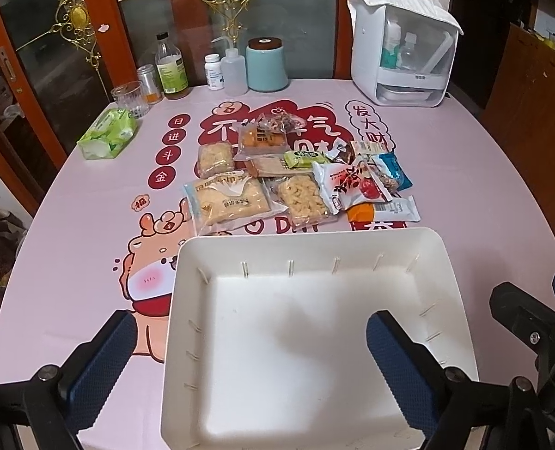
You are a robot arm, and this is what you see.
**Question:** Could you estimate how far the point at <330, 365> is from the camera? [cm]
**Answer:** Roughly 30.5 centimetres.

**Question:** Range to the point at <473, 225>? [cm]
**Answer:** Roughly 43.2 centimetres.

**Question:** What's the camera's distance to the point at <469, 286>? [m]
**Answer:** Roughly 0.362 metres.

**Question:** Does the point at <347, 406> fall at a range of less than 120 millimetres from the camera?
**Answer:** No.

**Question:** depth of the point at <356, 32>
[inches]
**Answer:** Roughly 22.8 inches.

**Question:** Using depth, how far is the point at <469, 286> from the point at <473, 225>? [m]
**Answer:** Roughly 0.131 metres.

